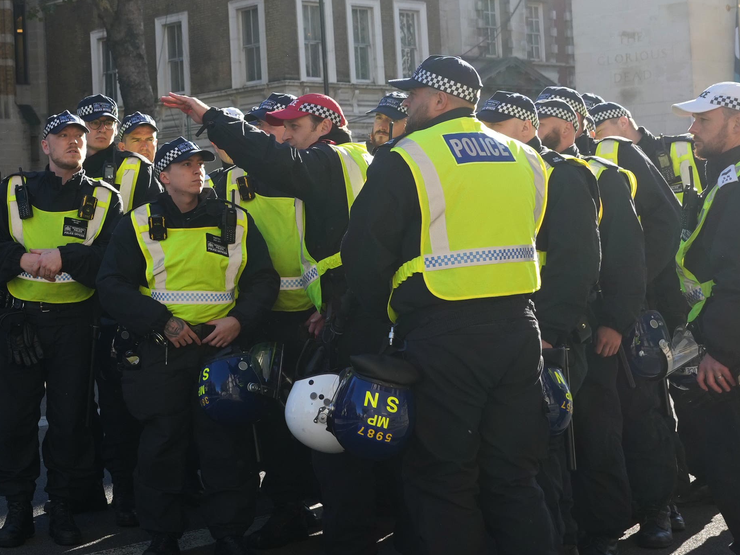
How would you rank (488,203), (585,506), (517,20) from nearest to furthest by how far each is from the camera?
(488,203) < (585,506) < (517,20)

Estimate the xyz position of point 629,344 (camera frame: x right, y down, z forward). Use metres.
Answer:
(1.26, 0.33, 5.52)

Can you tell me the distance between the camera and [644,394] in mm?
5695

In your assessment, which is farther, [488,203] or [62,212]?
[62,212]

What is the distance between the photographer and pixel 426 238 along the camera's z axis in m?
4.19

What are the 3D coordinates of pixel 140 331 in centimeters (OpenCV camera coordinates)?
(-108, 25, 543)

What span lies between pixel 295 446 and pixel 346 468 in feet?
3.40

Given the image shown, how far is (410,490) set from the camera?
14.0 feet

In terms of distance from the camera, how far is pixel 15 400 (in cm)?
593

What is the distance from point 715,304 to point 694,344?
71 centimetres

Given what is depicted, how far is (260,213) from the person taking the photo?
19.9 ft

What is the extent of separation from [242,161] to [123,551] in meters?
2.09

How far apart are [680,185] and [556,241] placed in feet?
15.2

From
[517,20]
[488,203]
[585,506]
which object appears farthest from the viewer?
[517,20]

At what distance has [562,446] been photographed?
493 centimetres

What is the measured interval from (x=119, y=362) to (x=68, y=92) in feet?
124

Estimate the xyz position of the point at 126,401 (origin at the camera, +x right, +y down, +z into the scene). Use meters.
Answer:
(-1.15, 0.59, 5.50)

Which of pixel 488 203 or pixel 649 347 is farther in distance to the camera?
pixel 649 347

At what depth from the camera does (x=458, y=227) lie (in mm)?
4162

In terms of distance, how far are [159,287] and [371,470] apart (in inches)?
54.1

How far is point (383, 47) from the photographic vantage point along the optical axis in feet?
123

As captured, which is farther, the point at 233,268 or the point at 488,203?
the point at 233,268

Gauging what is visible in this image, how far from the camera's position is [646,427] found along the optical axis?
5.68 meters
